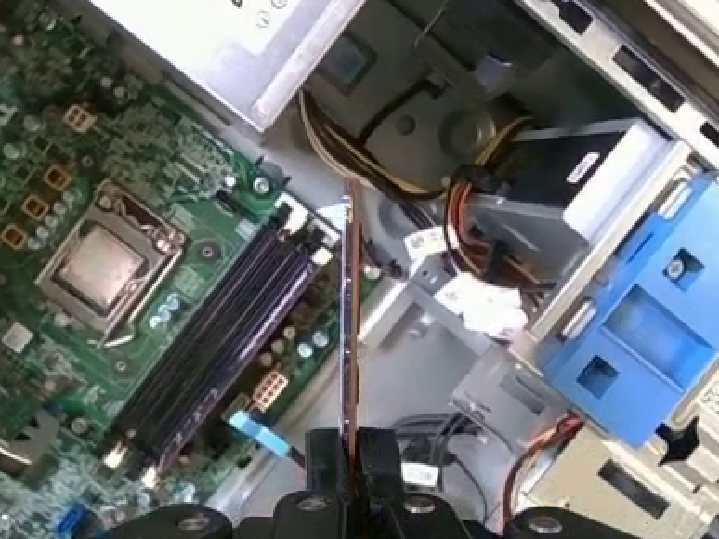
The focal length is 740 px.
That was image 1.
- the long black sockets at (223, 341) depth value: 37.0 centimetres
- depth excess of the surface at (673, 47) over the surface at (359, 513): 9.4 centimetres
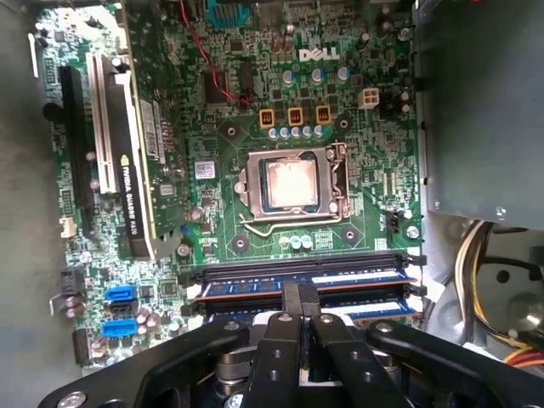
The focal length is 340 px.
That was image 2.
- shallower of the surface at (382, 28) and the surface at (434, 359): The surface at (434, 359)
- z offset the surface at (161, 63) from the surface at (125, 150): 3.2 centimetres
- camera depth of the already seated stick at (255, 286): 21.3 centimetres
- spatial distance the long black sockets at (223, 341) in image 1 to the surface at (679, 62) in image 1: 23.8 centimetres
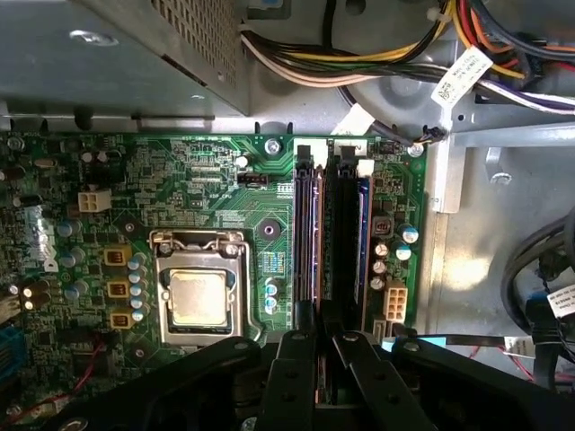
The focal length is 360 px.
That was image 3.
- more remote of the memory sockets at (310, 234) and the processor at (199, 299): The processor
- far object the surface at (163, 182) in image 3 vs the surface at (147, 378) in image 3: The surface at (163, 182) in image 3
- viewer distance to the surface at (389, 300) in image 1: 39.3 centimetres
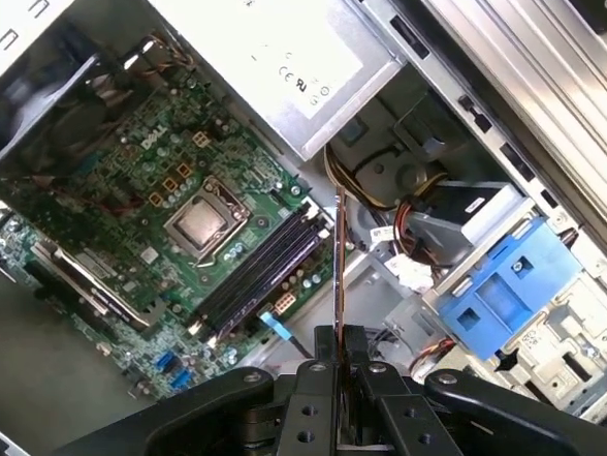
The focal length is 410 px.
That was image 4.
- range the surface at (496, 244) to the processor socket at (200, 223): 24.6 centimetres
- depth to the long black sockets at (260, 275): 37.6 centimetres
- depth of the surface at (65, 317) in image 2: 22.1 centimetres
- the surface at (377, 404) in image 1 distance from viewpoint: 41.2 centimetres
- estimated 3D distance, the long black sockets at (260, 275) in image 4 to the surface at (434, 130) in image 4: 20.6 centimetres
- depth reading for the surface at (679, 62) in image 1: 23.2 centimetres
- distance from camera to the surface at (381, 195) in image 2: 22.8 centimetres
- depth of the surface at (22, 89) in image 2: 20.2 centimetres
